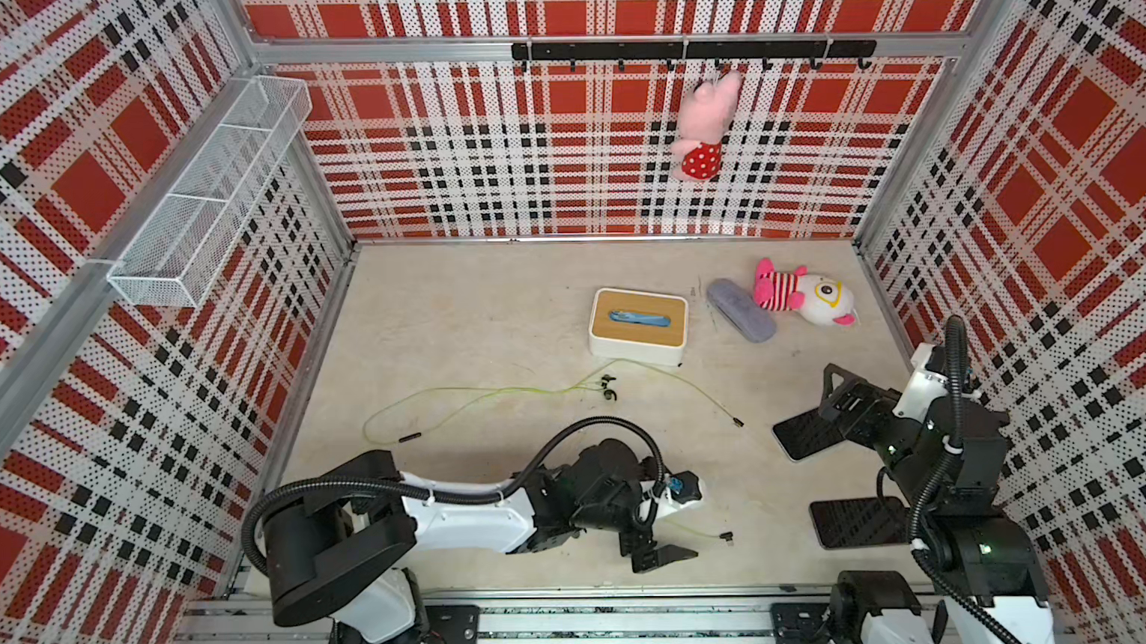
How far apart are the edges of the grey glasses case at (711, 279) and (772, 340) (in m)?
0.17
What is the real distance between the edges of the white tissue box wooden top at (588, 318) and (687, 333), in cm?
18.6
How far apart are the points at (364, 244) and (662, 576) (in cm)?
93.8
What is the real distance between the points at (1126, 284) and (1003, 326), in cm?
20.8
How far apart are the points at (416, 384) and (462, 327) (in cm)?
14.8
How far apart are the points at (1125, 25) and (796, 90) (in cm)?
43.0
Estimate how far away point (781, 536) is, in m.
0.84
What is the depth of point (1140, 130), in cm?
65.5
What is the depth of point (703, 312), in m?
1.11
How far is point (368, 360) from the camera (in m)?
1.05
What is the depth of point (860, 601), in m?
0.65
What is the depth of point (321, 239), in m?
1.18
